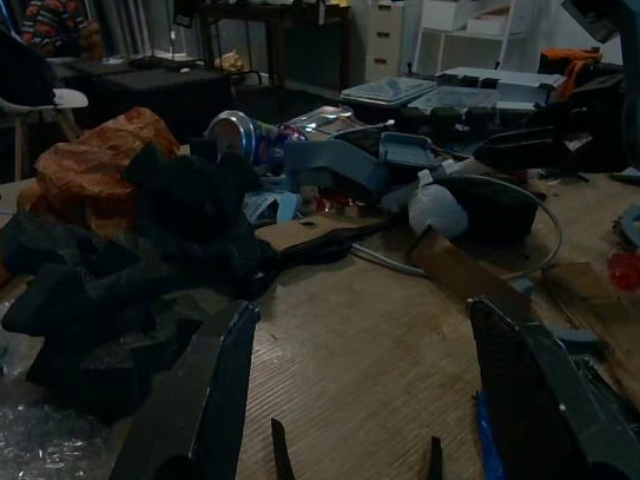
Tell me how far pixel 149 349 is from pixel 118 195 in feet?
0.535

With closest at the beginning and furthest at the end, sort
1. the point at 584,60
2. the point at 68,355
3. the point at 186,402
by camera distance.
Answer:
1. the point at 186,402
2. the point at 68,355
3. the point at 584,60

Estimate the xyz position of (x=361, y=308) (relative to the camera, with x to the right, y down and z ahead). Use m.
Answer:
(0.028, 0.047, 0.326)

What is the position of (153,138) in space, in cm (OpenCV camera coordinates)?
(-15.3, -9.4, 44.4)

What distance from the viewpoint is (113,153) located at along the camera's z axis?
1.303 ft

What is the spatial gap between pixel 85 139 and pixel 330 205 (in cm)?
22.4

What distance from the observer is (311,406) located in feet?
0.818

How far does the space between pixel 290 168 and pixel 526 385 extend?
15.41 inches

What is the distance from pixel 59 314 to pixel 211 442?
0.175m

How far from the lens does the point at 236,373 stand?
0.296 ft

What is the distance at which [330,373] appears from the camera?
10.67 inches

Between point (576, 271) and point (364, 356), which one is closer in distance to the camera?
point (364, 356)

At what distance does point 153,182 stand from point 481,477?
0.861 ft

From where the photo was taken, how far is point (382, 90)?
2.541 feet

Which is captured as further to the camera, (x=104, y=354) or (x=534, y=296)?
(x=534, y=296)

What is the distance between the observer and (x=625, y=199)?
48.6 centimetres

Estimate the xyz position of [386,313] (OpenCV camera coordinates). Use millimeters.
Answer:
(45, 49, 320)

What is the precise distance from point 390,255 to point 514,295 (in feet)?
0.368

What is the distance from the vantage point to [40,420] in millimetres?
204

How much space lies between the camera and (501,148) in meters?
0.365

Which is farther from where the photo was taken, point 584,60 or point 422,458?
point 584,60

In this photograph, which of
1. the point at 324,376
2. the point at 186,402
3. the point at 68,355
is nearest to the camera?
the point at 186,402

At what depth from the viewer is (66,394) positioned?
8.42 inches
